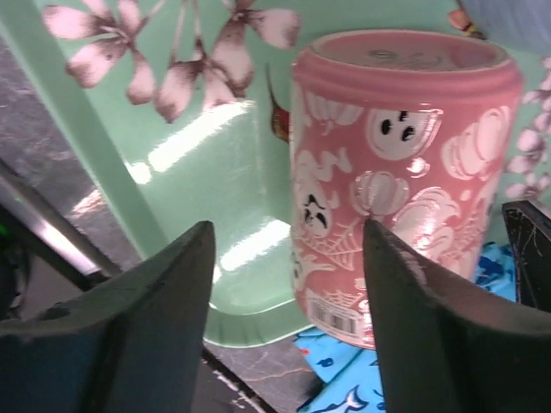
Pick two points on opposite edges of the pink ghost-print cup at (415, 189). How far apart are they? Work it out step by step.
Real size ≈ 7.5 cm
Edge pixels: (292, 185), (494, 193)
Apparent size = √((494 - 292)² + (193 - 185)²) = 202 px
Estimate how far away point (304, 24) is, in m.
0.19
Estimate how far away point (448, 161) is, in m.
0.14
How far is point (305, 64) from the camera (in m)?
0.15
